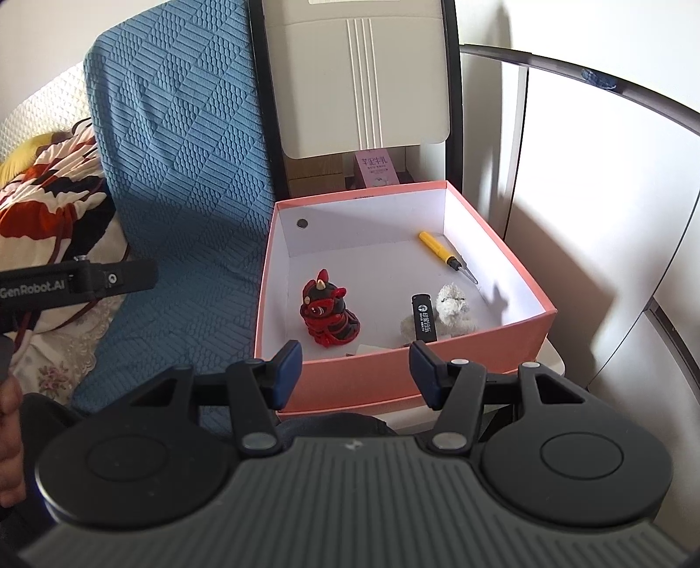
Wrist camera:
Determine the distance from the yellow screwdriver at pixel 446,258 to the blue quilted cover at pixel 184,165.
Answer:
19.8 inches
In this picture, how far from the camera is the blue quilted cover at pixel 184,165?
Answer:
20.1 inches
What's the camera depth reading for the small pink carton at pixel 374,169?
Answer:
56.7 inches
